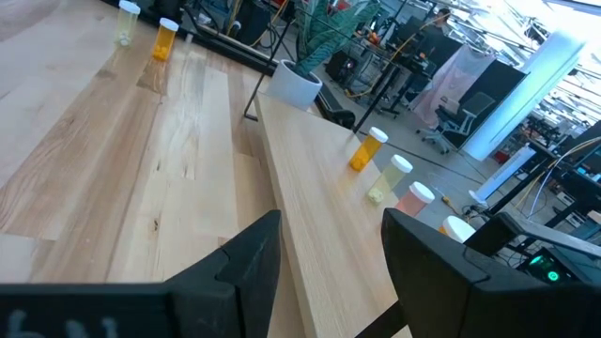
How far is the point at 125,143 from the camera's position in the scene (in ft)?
1.010

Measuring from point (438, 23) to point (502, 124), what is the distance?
1.700 meters

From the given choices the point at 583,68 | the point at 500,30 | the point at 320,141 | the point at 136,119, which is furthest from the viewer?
the point at 500,30

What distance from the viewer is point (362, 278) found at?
0.832ft

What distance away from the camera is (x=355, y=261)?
0.267m

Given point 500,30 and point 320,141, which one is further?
point 500,30

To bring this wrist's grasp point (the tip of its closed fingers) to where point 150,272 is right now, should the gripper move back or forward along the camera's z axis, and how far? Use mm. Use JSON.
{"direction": "forward", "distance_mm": 108}

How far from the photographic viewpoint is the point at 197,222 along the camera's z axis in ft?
0.903

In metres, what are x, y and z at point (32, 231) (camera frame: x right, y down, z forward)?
(-0.182, 0.040, 0.199)

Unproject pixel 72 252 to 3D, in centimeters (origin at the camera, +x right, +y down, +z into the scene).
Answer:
(-15.6, 5.5, 20.1)

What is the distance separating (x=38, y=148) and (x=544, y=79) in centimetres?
495.2

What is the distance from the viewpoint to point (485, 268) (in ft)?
0.206

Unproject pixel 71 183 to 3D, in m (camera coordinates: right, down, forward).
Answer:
(-0.188, 0.010, 0.241)

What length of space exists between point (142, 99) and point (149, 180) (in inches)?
6.10

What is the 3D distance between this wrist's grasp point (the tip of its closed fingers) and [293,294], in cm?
17.5

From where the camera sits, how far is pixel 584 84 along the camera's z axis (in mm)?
3738

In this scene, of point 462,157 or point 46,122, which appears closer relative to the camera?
point 46,122

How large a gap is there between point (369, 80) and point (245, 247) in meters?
4.750

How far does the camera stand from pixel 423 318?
0.076m

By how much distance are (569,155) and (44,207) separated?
335.6 cm

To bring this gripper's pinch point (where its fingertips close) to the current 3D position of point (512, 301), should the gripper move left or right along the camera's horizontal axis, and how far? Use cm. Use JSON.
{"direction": "right", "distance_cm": 2.3}

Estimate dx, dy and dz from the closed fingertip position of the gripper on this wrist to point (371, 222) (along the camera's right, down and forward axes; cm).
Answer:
(6.3, 3.8, 22.6)

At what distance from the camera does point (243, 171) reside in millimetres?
373

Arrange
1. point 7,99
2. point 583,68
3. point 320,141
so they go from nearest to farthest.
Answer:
1. point 7,99
2. point 320,141
3. point 583,68

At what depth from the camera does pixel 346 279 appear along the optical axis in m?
0.242

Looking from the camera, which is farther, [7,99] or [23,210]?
[7,99]

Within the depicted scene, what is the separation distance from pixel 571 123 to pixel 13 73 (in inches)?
202.89
